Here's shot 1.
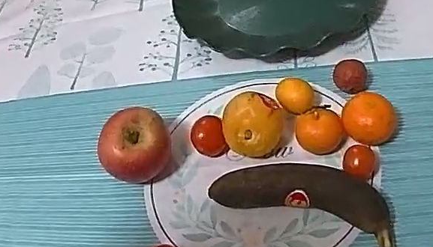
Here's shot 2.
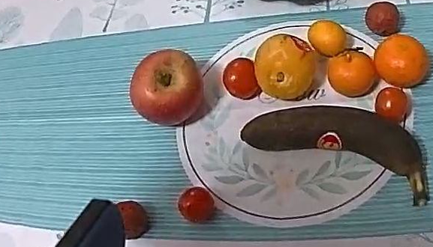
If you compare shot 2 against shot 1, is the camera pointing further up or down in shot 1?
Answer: up
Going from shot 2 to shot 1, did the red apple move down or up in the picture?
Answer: down
